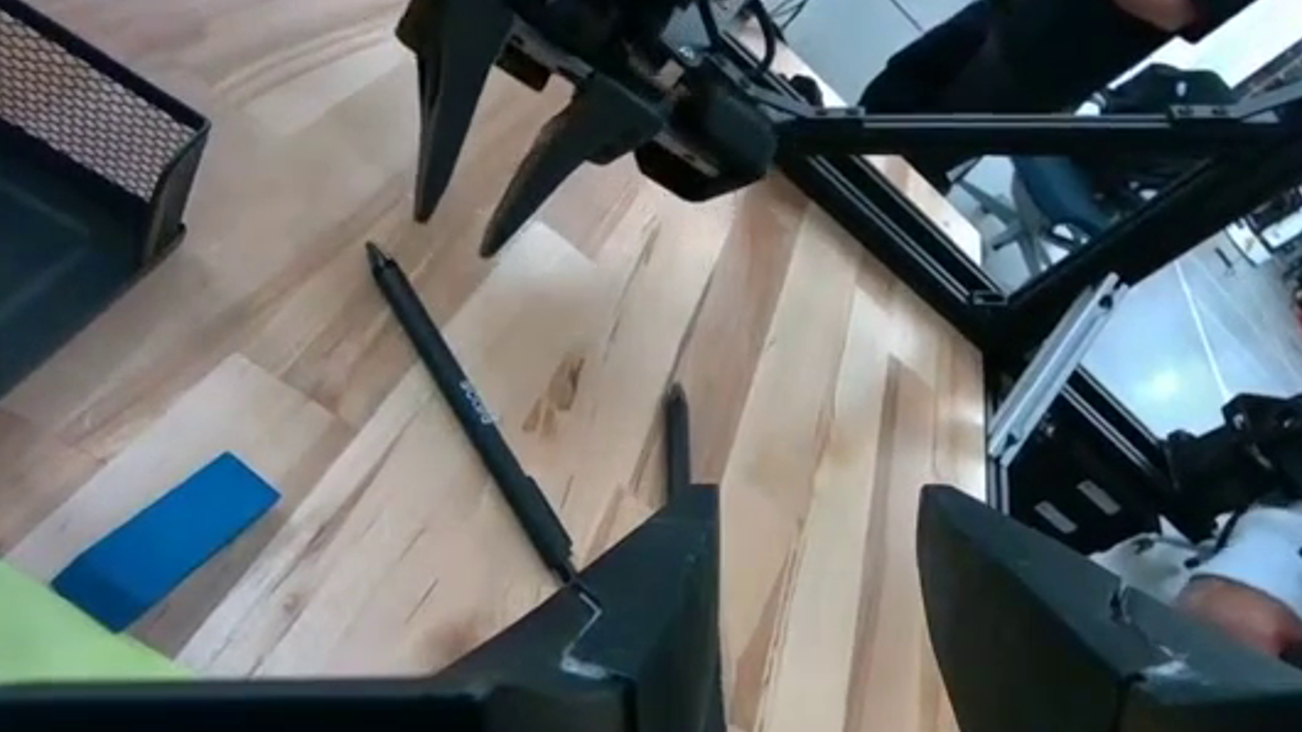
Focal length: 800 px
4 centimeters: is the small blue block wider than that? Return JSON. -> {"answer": false}
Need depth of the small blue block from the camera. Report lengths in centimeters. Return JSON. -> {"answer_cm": 19.6}
